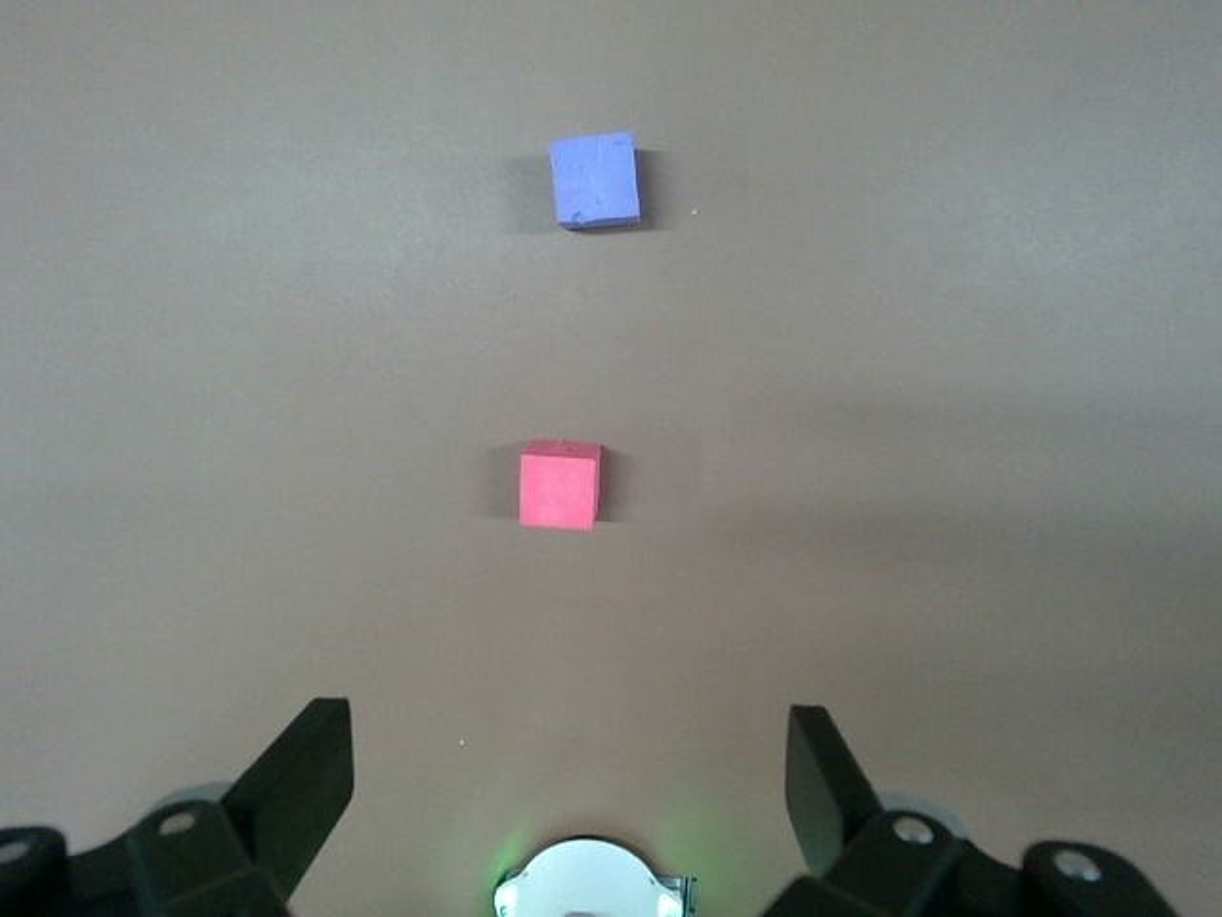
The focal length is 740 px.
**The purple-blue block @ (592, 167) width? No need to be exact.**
59 millimeters

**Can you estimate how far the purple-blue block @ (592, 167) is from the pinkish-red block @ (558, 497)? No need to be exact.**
252 millimeters

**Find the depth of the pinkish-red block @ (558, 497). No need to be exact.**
596 millimeters

